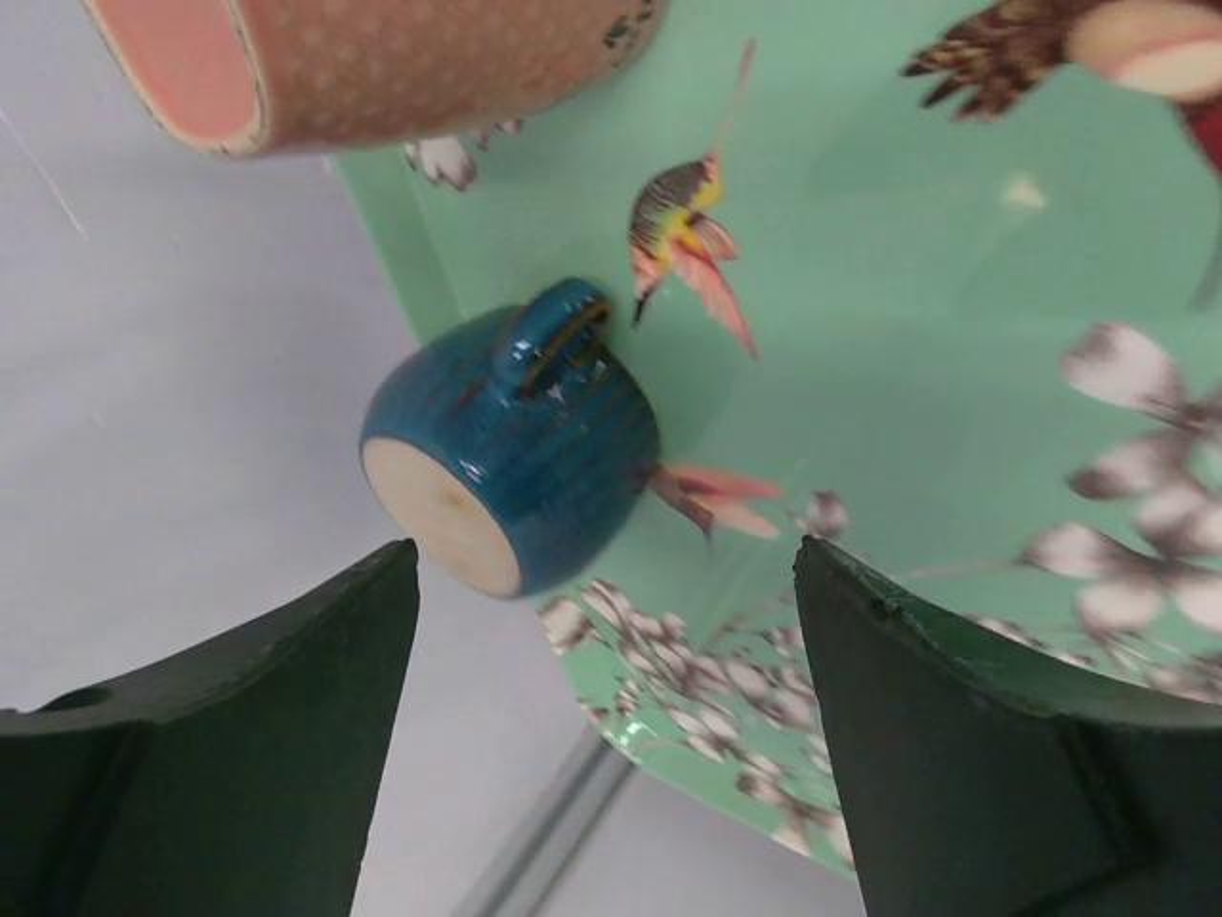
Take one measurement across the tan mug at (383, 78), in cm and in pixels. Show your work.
Physical size ≈ 8.4 cm
Edge pixels: (128, 78), (600, 78)
Size in pixels = 600 − 128 = 472 px
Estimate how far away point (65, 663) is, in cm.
22.2
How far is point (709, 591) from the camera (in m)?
0.279
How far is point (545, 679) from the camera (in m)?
0.411
